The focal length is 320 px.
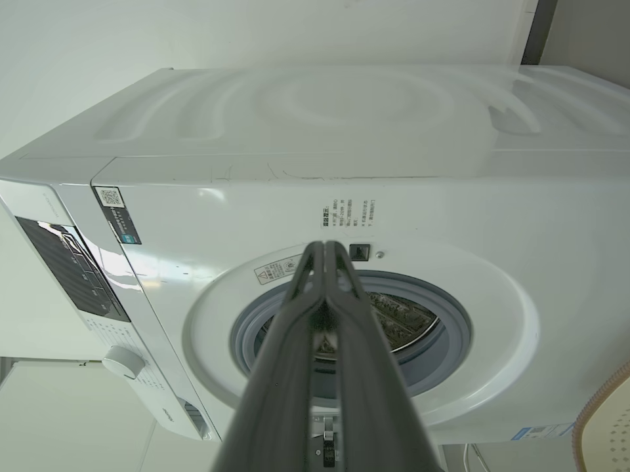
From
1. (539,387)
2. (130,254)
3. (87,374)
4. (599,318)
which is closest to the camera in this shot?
(130,254)

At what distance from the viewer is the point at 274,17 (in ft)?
2.386

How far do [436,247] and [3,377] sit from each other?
2.013m

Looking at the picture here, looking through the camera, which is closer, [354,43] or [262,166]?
[262,166]

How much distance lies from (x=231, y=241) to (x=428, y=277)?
227 millimetres

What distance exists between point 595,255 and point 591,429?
31.4cm

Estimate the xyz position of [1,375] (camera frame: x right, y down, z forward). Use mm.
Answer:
(-1453, 648, 1452)

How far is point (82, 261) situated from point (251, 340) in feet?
0.743

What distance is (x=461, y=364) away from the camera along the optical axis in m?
0.495

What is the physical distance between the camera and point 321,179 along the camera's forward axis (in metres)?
0.280

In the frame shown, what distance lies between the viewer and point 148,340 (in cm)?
44.0

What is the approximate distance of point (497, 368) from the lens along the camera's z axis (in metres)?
0.497

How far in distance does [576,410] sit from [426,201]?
1.891 ft

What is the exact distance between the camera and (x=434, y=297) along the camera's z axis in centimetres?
39.4

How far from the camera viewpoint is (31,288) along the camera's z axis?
1.246m

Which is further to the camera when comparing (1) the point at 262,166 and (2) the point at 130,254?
(2) the point at 130,254

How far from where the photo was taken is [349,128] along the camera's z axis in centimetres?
37.8

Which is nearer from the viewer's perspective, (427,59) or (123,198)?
(123,198)

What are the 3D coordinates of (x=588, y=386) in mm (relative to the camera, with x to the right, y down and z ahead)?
(449, 248, 506)

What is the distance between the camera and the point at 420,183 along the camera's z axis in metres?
0.279

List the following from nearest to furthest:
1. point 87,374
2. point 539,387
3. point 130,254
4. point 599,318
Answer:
point 130,254 < point 599,318 < point 539,387 < point 87,374

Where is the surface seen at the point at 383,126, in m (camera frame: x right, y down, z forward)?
(0.081, -0.130, 0.381)

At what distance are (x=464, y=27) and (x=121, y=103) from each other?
0.739 metres
